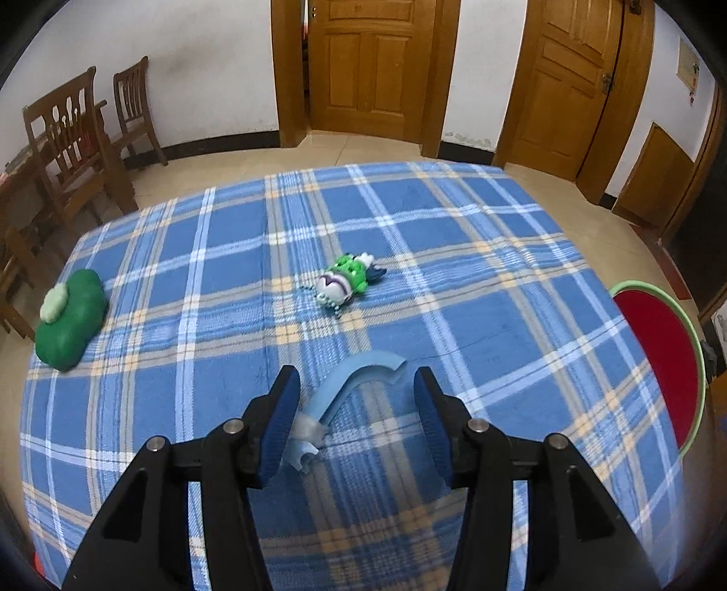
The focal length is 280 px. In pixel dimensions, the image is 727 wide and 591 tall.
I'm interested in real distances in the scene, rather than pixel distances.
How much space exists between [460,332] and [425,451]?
0.238 feet

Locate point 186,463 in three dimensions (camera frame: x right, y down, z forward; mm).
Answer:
(-52, 48, 61)

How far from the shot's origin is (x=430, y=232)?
0.212m

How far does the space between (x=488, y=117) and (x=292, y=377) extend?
1747 mm

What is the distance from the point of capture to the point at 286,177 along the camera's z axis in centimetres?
26.0

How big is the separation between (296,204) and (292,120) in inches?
64.91

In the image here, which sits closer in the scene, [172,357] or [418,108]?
[172,357]

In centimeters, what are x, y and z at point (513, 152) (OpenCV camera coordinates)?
(108.5, -104.6, 155.5)

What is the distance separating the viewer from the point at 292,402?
10.7cm

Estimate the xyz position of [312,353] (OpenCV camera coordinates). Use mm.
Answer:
(-26, 29, 150)

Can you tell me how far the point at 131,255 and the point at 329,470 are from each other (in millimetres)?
249

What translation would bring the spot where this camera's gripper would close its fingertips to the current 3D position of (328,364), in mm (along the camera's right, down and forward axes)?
(-17, -1, 16)

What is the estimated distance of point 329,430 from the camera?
0.409 feet

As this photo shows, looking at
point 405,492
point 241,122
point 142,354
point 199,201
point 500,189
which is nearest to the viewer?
point 405,492

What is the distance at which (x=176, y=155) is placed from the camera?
5.170 ft

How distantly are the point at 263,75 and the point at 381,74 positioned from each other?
2.379 ft

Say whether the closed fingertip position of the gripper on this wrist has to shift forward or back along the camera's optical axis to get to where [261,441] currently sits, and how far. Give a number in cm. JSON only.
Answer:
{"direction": "back", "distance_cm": 5.9}

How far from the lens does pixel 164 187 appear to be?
135.2 centimetres

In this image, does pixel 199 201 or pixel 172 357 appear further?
pixel 199 201

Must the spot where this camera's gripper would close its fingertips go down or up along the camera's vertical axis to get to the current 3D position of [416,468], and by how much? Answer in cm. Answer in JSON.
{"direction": "down", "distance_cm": 4.5}

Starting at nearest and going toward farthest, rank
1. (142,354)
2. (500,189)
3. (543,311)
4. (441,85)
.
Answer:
(142,354) < (543,311) < (500,189) < (441,85)

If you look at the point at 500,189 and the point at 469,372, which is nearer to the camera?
the point at 469,372

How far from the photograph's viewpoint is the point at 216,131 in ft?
4.797

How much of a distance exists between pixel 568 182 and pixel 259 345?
2.420 meters

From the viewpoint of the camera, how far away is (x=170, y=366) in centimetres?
13.8

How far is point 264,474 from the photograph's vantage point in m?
0.065

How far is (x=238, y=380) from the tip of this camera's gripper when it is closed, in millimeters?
67
